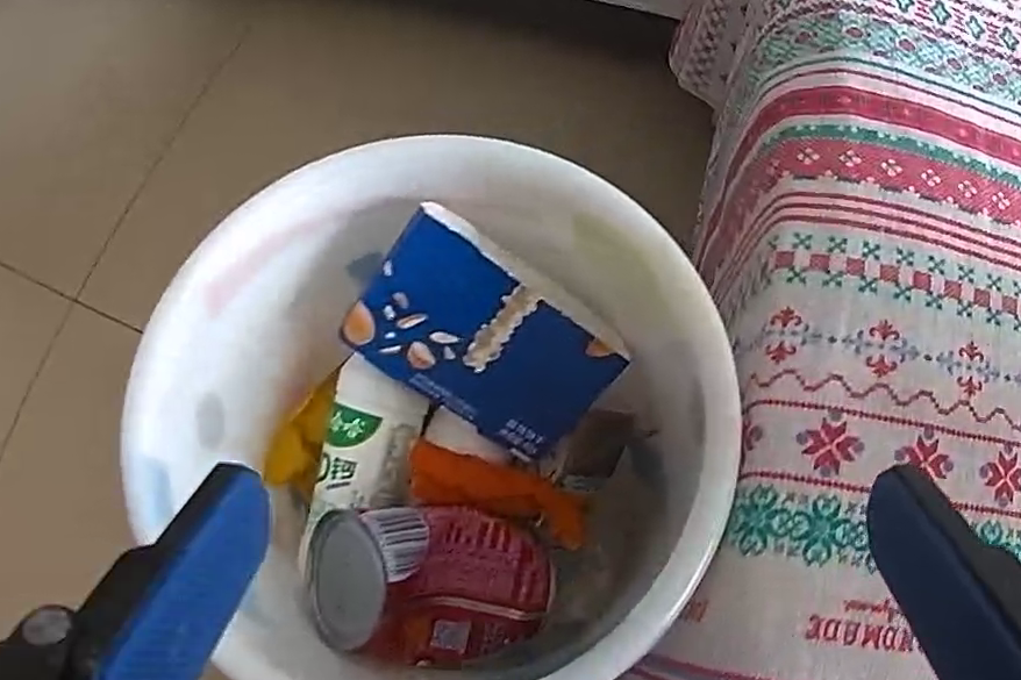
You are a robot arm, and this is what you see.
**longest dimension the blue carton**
8.9 cm

